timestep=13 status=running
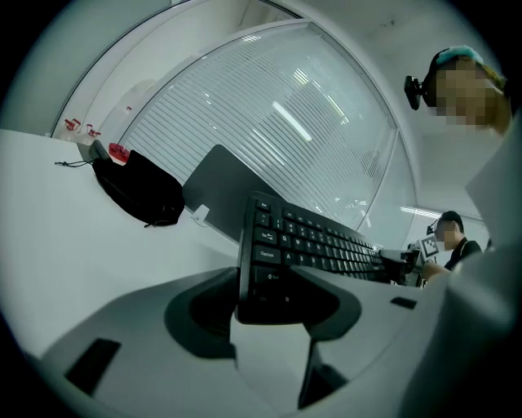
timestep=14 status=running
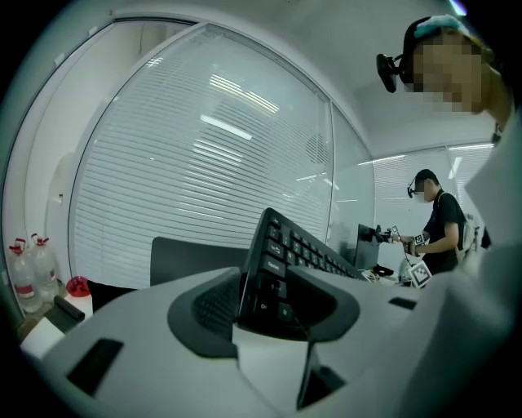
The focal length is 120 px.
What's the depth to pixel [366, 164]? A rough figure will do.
Looks like 1201mm.

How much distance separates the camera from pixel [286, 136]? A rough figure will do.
Looks like 559mm.

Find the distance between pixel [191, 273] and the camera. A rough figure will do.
320mm or so.

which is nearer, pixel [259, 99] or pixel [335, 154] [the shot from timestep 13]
Pixel [259, 99], I think.

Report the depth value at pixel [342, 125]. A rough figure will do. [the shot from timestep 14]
The camera is 925mm from pixel [342, 125].

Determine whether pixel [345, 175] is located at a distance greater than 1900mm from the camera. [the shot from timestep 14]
No.

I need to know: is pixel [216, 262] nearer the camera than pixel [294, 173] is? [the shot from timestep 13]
Yes.

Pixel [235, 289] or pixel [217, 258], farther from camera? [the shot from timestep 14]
Pixel [217, 258], by depth.

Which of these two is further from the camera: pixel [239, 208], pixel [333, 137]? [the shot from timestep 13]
Pixel [333, 137] is further.

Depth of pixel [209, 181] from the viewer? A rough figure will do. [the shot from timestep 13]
Approximately 370mm.

